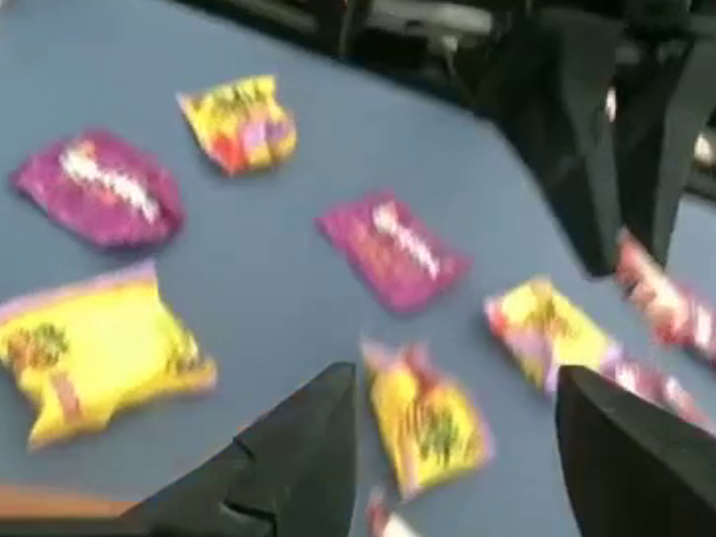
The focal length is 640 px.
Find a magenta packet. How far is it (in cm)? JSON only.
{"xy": [99, 184], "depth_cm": 33.0}
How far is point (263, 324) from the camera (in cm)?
32.7
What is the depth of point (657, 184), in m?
0.205
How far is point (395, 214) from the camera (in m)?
0.428
